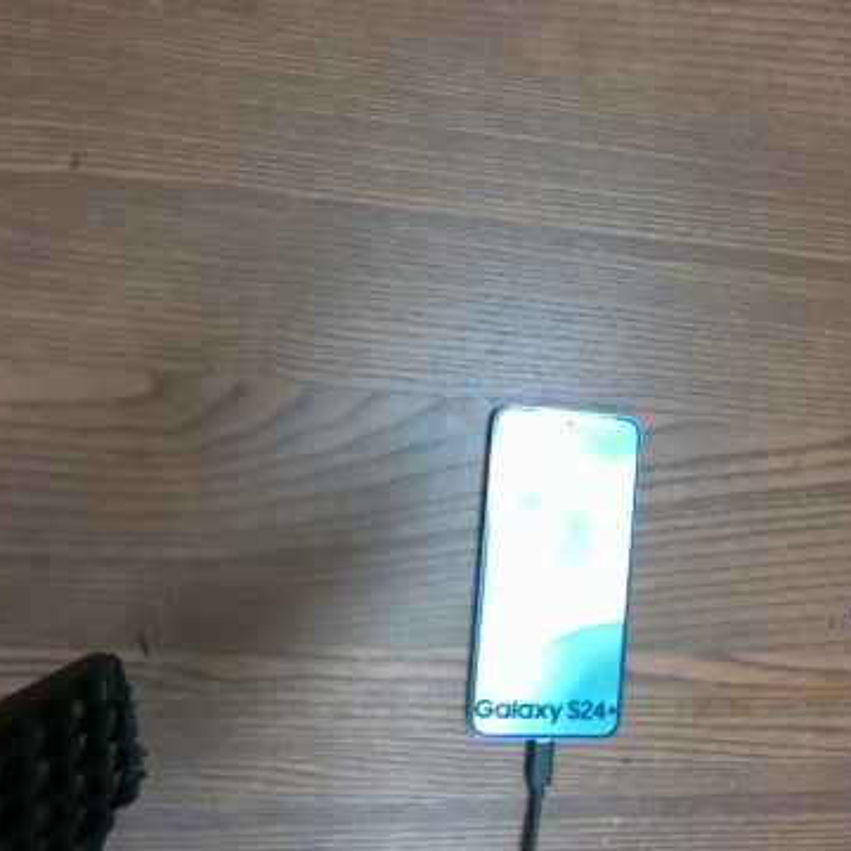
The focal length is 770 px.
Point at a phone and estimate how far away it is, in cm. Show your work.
Position in the image: (563, 452)
Opposite edges: (542, 738), (568, 410)
Size in pixels = sqrt((568 - 542)^2 + (738 - 410)^2) = 329 px
Real size ≈ 15.8 cm
Depth = focal length * real size / size in pixels = 770 * 15.8 / 329 = 37.0 cm
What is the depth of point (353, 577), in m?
0.36
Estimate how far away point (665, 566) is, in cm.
39.3
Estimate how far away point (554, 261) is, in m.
0.39
